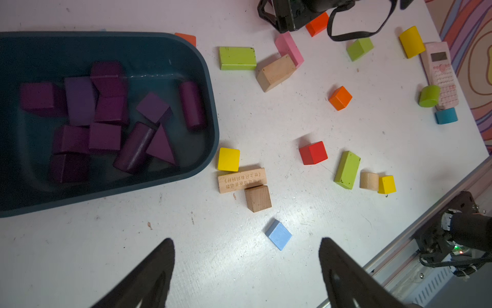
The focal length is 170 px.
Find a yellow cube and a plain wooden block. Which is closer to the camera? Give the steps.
Yellow cube: pixel (228, 164), depth: about 24.1 cm
Plain wooden block: pixel (279, 69), depth: about 28.2 cm
Compare the depths: 24.1 < 28.2
Closer: yellow cube
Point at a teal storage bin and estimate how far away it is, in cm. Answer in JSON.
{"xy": [161, 61], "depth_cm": 23.6}
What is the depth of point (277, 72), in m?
0.281
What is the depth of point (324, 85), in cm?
33.8
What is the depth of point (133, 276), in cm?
6.7
